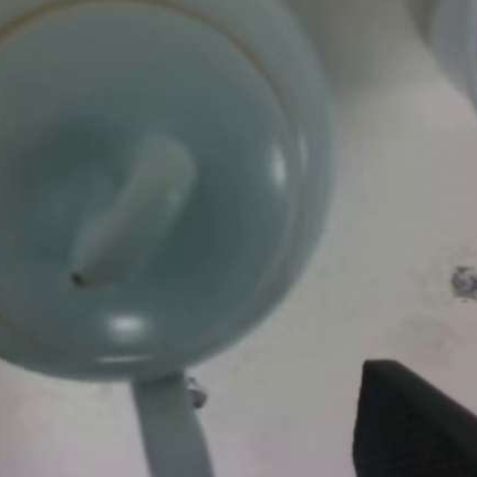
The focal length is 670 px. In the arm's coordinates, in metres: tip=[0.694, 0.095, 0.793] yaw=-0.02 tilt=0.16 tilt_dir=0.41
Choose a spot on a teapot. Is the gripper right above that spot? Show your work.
Teapot: at (103, 167)
Going straight down, the gripper lands at: (173, 379)
Error right in the picture ≈ -0.013 m
Error up in the picture ≈ 0.049 m
Picture right, in the arm's axes = (cos(yaw), sin(yaw)) = (cos(-0.02), sin(-0.02)) = (1.000, -0.020)
Picture up, in the arm's axes = (-sin(yaw), cos(yaw)) = (0.020, 1.000)
Move = error right · picture right + error up · picture up = -0.013 · (1.000, -0.020) + 0.049 · (0.020, 1.000) = (-0.012, 0.049) m
New position = tip + move = (0.694, 0.095) + (-0.012, 0.049) = (0.682, 0.144) m
Length of the move = √((-0.012)² + 0.049²) = 0.050 m
Lined up (within 0.02 m)? 0.050 ≥ 0.02, so no
